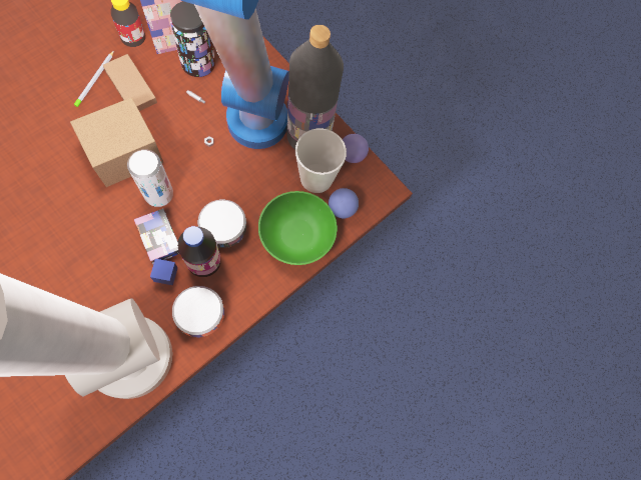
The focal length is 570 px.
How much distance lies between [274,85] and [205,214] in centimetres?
26.0

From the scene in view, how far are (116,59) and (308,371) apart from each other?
43.27 inches

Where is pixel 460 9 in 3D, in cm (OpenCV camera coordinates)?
(57.9, -95.7, 233.5)

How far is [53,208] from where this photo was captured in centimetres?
105.8

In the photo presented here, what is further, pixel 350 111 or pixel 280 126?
pixel 350 111

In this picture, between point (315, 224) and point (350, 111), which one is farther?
point (350, 111)

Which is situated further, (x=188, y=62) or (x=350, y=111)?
(x=350, y=111)

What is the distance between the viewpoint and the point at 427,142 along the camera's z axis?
2.126 metres

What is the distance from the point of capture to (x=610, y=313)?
6.449 feet

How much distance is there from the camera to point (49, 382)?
3.163ft

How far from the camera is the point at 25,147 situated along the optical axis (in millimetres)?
1091

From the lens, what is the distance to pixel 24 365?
0.477m

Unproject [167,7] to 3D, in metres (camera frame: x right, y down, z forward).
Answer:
(-0.280, -0.429, 1.066)

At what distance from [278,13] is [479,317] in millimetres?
1397

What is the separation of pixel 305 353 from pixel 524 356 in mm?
738

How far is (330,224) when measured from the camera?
105.8 centimetres

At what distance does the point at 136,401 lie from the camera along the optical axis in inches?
37.95
